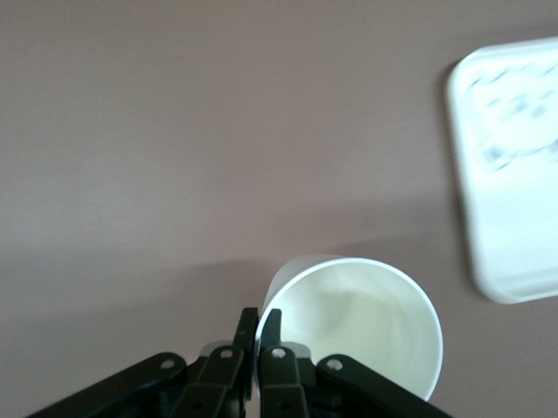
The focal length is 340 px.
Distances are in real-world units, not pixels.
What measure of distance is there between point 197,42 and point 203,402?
0.28 meters

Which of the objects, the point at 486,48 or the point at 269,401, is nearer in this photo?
the point at 269,401

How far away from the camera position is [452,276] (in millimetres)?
295

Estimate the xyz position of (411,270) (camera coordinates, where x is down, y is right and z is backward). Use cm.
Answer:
(5.0, 11.3, -29.3)

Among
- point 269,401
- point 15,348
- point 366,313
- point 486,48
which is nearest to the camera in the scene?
point 269,401

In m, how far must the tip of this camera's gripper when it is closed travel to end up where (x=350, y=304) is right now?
0.07

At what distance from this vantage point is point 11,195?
0.27 metres

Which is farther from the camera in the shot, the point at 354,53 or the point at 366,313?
the point at 354,53

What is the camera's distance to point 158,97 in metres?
0.28

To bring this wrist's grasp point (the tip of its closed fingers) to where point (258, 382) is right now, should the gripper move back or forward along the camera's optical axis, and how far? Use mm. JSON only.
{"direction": "back", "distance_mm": 43}

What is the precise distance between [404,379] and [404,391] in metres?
0.07

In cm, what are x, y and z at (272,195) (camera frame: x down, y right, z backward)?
(-1.5, -0.8, -28.5)

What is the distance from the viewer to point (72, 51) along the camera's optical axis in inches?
10.81

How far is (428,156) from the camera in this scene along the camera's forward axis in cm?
29.5

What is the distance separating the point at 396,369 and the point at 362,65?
24.1 centimetres

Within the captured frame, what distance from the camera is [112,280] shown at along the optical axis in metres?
0.28

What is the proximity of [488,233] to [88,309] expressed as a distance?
346mm

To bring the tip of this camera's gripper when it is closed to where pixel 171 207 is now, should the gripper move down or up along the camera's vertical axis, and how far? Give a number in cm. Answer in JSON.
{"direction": "up", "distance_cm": 6.6}

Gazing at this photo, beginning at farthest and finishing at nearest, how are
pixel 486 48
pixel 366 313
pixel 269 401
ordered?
1. pixel 486 48
2. pixel 366 313
3. pixel 269 401

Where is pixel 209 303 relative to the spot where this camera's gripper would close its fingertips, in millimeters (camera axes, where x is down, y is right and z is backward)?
(13, -50, -116)

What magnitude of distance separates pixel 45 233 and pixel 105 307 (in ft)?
0.25

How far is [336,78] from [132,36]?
174 mm

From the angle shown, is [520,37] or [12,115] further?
[520,37]

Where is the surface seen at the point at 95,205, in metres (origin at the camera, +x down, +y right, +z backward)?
(-0.006, -0.152, -0.275)

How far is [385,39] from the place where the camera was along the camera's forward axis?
11.54 inches

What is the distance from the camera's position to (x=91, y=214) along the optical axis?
10.80 inches

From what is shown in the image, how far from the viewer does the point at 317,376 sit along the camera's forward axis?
0.11 m
